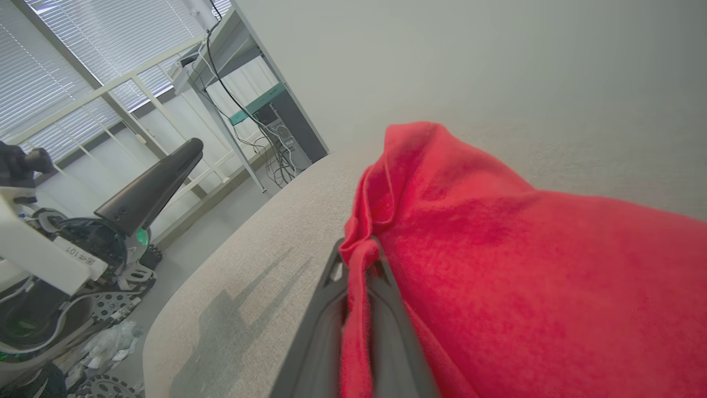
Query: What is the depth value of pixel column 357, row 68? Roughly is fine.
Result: 70 cm.
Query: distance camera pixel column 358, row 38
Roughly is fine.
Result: 64 cm.
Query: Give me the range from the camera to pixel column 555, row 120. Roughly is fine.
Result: 27 cm.
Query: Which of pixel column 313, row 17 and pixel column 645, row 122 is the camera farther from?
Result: Pixel column 313, row 17.
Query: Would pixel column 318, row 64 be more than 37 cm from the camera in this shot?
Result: Yep.
